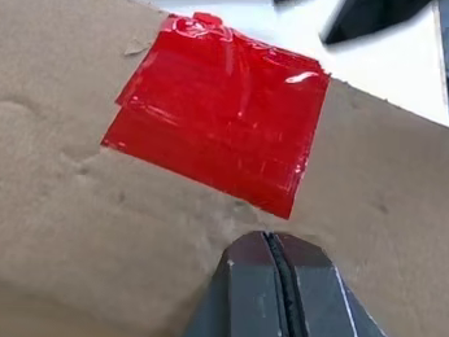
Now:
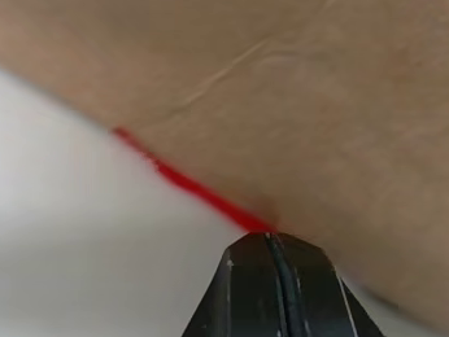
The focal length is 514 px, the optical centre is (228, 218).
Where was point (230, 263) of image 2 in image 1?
on the gripper
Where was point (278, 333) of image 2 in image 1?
on the gripper
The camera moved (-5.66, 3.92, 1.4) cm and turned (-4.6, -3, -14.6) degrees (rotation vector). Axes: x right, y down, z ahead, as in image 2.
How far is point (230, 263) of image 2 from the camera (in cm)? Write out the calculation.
In image 1: it moves with the camera, so can't triangulate
Depth ≈ 7.3 cm
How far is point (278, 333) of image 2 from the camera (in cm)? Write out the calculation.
In image 1: it moves with the camera, so can't triangulate
Depth ≈ 6.4 cm
